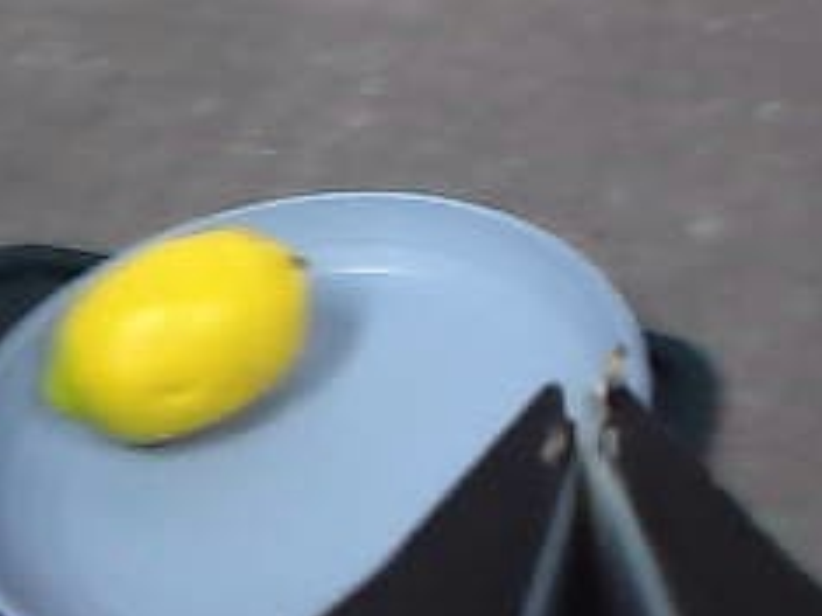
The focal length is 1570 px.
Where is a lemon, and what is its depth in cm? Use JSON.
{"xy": [187, 327], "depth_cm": 45.3}
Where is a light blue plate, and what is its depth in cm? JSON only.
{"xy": [162, 565], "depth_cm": 43.9}
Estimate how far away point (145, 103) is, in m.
0.653
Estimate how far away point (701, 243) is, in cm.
57.1
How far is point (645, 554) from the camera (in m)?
0.098
